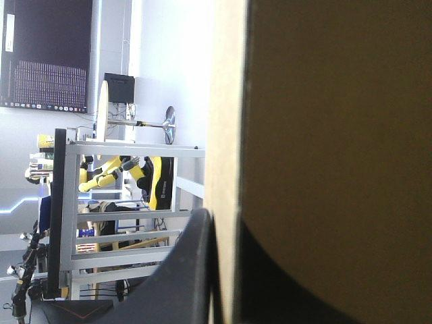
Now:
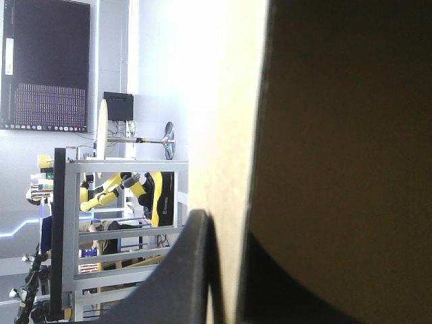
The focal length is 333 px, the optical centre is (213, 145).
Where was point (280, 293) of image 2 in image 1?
on the gripper
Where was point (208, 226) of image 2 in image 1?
on the gripper
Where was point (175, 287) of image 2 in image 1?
on the gripper
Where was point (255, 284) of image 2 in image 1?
on the gripper
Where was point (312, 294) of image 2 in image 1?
on the gripper
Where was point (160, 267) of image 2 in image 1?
on the gripper
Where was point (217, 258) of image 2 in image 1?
on the gripper
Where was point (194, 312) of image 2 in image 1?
on the gripper
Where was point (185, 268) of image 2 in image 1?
on the gripper
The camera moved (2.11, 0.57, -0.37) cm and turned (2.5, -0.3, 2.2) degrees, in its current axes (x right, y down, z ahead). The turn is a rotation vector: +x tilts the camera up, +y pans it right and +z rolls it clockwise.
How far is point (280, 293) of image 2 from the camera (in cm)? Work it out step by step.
Match in image 1: it moves with the camera, so can't triangulate
Depth ≈ 6.7 cm
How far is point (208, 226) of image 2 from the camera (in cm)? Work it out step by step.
Match in image 1: it moves with the camera, so can't triangulate
Depth ≈ 10.2 cm
